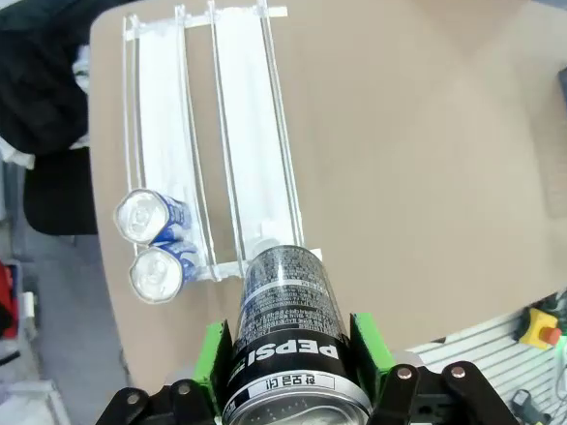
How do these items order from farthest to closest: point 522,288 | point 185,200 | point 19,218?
1. point 19,218
2. point 522,288
3. point 185,200

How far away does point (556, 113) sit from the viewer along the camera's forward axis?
0.513m

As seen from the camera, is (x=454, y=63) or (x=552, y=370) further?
(x=552, y=370)

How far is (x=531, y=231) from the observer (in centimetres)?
49.2

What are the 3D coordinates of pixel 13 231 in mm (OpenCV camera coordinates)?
(-1219, 63, 1247)

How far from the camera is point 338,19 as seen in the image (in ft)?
1.570

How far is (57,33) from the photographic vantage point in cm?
62.3

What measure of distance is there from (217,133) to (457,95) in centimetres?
37.3

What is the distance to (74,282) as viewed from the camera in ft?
4.148

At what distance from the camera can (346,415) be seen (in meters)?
0.101

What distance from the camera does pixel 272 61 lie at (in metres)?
0.464

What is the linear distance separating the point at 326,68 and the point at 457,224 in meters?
0.296

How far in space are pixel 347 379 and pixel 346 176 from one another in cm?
37.8

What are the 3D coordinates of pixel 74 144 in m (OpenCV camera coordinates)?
(-0.580, -0.198, 0.844)

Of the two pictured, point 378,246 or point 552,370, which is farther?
point 552,370

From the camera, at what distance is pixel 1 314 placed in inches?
39.92

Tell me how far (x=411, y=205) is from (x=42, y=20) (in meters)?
0.867

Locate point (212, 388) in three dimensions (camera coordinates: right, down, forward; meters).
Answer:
(-0.024, 0.059, 0.106)

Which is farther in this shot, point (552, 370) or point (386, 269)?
point (552, 370)

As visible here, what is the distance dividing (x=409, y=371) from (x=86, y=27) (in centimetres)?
85.8

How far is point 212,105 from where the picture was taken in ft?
1.483

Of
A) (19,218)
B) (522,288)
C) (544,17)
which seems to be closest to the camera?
(522,288)

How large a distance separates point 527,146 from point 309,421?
606mm
